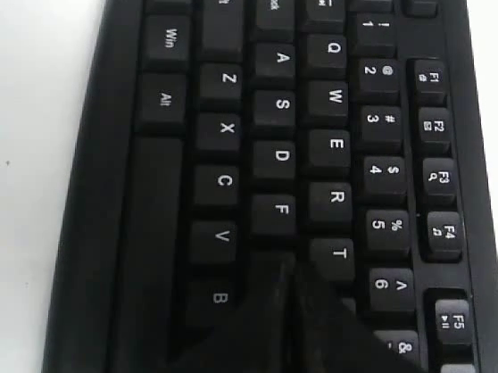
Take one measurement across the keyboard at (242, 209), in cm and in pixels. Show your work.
Real span ≈ 14.2 cm
Endpoints: (66, 210), (489, 209)
Apparent span = √((489 - 66)² + (210 - 209)²) = 423 px
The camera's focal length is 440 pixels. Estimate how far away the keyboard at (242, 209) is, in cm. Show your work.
Distance from the camera = focal length · real span / apparent span = 440 · 14.2 / 423 = 14.8 cm
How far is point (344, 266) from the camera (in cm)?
13.9
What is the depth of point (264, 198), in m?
0.14
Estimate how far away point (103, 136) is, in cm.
14.9
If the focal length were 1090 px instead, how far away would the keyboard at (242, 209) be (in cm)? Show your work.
Distance from the camera = focal length · real span / apparent span = 1090 · 14.2 / 423 = 36.6 cm
